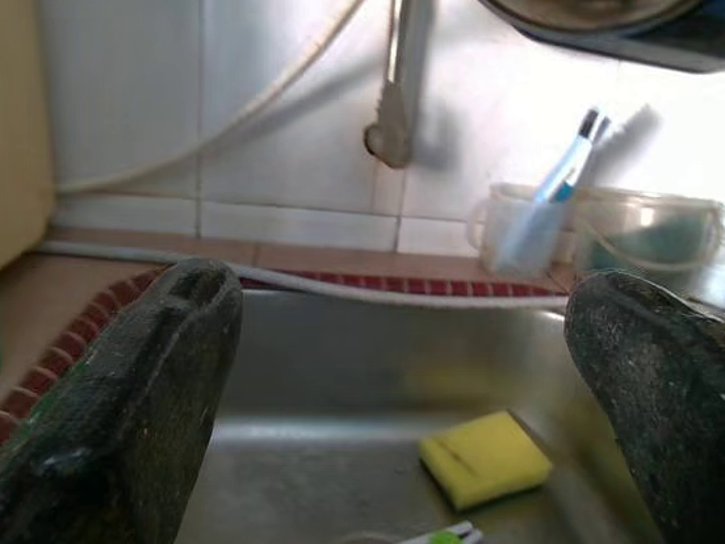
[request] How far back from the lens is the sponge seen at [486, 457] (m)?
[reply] 0.453
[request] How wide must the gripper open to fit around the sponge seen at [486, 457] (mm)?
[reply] 69
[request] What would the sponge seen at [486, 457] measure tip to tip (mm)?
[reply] 99
